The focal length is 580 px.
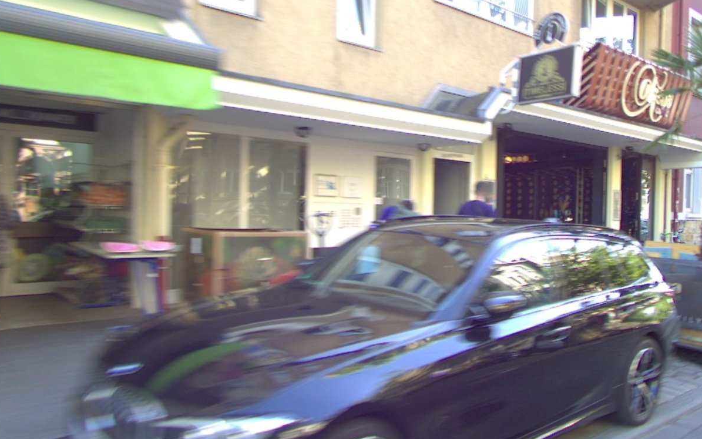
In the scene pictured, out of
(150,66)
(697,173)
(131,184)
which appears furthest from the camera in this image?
(697,173)

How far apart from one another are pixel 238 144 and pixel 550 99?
5288 mm

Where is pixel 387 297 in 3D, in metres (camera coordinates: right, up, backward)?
(0.30, -0.62, -4.82)

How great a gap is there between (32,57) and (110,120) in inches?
169

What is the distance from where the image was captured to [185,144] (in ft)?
28.9

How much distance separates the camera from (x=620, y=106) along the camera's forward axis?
446 inches

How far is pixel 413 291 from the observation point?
476cm

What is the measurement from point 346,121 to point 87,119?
3686 mm

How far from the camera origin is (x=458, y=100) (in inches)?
374

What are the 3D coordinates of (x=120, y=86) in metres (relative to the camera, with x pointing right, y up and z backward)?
(-1.70, 0.95, -4.35)

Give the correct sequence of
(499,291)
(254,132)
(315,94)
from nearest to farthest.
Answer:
(499,291)
(315,94)
(254,132)

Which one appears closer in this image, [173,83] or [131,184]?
[173,83]

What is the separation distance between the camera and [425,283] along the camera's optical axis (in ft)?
15.3

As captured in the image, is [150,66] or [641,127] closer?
[150,66]

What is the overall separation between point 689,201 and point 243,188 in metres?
14.4

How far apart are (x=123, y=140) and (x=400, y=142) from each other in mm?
4235

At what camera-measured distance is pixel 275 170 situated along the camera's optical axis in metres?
9.80

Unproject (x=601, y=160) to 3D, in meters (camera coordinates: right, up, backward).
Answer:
(6.09, 1.38, -14.07)

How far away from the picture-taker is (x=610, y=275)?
4.21 metres

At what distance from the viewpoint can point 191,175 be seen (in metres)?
9.05

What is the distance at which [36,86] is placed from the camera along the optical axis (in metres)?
4.00

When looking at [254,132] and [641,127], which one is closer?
[254,132]

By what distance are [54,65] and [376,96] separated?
4.11 meters
